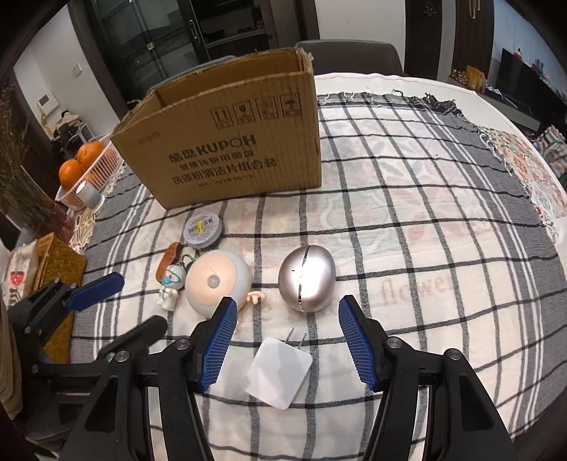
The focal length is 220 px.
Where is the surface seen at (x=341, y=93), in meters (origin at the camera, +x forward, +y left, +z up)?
(0.405, -0.126, 0.348)

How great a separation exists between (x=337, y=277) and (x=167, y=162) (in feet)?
0.739

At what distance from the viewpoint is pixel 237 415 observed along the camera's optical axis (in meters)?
0.153

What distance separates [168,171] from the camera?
224 millimetres

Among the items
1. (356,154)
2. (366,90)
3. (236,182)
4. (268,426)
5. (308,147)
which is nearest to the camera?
(268,426)

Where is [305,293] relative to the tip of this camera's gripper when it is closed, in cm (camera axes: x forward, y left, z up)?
(4.9, -1.4, -0.4)

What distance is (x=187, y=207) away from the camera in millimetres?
288

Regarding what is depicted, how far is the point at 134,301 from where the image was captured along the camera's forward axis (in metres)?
0.228

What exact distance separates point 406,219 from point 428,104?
0.393 meters

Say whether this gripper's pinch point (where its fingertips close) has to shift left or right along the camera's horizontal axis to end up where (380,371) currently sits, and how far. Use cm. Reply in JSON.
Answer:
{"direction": "right", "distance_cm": 3.4}

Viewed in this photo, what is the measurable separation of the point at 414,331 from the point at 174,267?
0.253 metres

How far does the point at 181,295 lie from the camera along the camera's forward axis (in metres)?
0.223

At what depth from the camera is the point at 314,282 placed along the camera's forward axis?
0.593 ft

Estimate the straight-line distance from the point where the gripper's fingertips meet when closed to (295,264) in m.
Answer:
0.066

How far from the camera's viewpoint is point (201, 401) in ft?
0.531

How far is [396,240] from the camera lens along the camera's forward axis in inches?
8.49

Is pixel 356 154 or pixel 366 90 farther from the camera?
pixel 366 90

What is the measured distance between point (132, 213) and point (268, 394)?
1.155 feet

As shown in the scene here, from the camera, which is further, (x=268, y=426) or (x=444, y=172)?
(x=444, y=172)

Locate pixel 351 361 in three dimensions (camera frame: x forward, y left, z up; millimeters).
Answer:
(167, -57, -103)

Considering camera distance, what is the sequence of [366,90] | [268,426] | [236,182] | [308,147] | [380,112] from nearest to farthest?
[268,426]
[308,147]
[236,182]
[380,112]
[366,90]

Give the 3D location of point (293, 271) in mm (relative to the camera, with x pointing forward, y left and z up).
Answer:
(189, -6, -23)

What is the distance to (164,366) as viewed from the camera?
0.204 ft

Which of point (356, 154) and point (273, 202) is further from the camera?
point (356, 154)

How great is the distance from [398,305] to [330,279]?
0.075 m

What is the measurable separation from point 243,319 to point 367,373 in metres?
0.151

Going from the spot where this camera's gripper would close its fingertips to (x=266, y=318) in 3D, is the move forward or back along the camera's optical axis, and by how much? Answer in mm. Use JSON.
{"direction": "forward", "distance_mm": 69}
